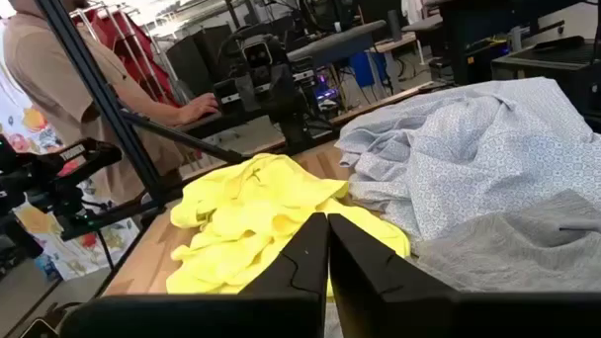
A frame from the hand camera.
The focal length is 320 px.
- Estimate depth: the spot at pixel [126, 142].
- approx. 71.2 centimetres
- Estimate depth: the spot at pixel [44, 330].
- approx. 38.7 centimetres
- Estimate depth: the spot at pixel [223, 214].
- approx. 47.4 centimetres
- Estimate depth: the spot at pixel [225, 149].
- approx. 76.2 centimetres
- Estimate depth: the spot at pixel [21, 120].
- approx. 201.3 centimetres
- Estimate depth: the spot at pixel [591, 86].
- approx. 104.5 centimetres
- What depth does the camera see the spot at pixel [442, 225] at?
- approx. 31.3 centimetres
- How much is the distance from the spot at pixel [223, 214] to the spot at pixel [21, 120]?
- approx. 230.7 centimetres
